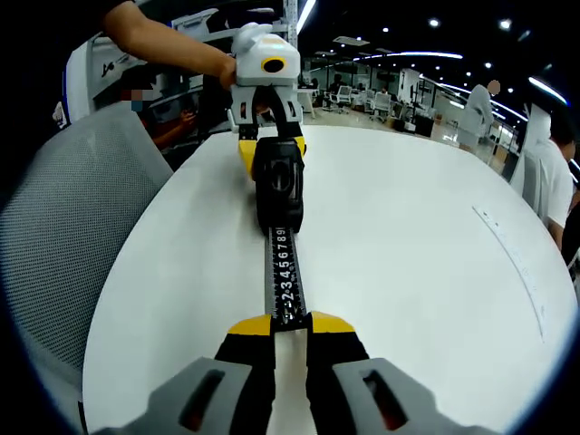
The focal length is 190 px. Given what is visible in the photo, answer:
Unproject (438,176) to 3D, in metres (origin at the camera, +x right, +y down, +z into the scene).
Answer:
(0.328, -0.109, 0.333)

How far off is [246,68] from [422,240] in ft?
0.987

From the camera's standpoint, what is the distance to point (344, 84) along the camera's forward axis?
14.407 feet

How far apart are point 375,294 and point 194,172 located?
35.5cm

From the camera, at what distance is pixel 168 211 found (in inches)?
9.35

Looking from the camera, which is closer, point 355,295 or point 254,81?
point 355,295

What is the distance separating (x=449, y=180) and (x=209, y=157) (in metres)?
0.548

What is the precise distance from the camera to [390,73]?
12.583 feet

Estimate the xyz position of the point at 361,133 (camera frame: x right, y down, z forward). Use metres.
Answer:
(0.208, -0.278, 0.516)

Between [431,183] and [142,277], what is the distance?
0.486 meters

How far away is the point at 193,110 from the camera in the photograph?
100.0cm

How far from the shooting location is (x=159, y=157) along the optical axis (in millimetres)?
303

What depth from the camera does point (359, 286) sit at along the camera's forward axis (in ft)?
0.514

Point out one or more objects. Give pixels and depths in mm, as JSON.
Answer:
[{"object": "case", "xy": [278, 186], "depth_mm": 183}]

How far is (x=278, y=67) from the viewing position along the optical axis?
0.579ft

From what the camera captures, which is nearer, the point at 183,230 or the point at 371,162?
the point at 183,230

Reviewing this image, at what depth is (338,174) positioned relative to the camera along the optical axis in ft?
1.005
